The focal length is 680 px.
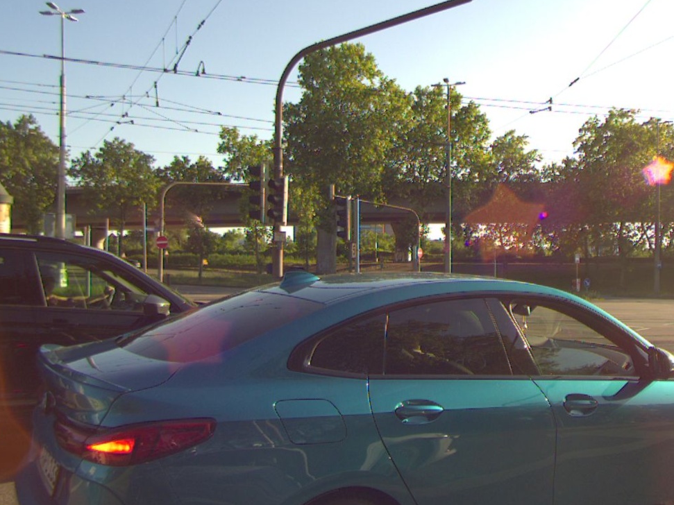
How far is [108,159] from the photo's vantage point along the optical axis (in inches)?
3079

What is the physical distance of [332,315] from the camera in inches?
109

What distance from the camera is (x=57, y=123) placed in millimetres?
36959

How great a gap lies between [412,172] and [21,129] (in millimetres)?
41210

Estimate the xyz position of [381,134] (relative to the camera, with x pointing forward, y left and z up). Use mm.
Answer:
(46996, -3114, 7811)

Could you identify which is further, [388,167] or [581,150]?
[581,150]

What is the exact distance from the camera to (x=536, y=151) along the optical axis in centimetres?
7632

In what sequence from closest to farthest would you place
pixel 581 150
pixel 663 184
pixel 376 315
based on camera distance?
1. pixel 376 315
2. pixel 663 184
3. pixel 581 150

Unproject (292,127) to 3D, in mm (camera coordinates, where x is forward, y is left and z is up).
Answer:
(50008, 3093, 8664)

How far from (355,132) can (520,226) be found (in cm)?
2912

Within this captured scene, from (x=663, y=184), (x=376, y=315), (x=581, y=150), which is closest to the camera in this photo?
(x=376, y=315)

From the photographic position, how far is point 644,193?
65.1 m

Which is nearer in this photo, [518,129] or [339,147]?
[339,147]

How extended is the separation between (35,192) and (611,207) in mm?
58569

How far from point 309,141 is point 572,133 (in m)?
37.9

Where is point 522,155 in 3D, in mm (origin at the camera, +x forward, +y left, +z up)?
(75086, -20785, 10364)

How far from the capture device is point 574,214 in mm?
69917

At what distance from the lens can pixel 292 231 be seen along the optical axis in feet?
234

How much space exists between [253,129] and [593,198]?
35319 mm

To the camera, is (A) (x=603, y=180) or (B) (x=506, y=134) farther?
(B) (x=506, y=134)

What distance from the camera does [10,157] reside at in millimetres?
69676

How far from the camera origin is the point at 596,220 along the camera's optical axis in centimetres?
6657

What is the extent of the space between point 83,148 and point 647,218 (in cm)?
6035
